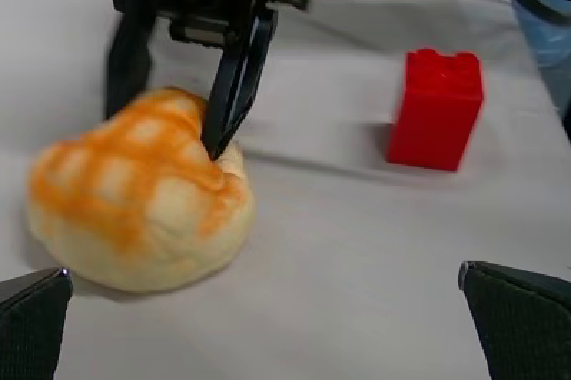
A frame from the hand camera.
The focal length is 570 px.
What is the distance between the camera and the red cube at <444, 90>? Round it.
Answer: 8 inches
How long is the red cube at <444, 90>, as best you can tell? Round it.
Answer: 2 inches
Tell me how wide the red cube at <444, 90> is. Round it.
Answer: 1 inch
